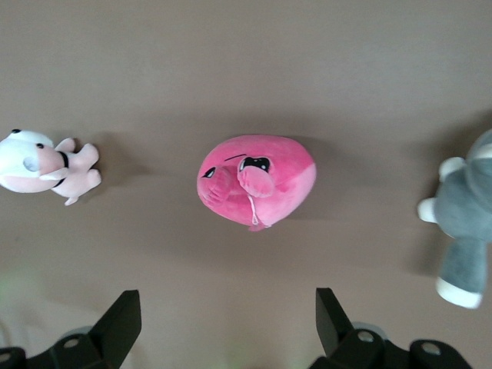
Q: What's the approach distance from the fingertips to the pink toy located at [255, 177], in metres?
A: 0.201
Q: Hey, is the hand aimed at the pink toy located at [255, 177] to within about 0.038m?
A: no
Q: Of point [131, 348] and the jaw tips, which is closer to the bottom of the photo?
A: point [131, 348]
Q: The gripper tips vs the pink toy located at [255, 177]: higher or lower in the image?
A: lower
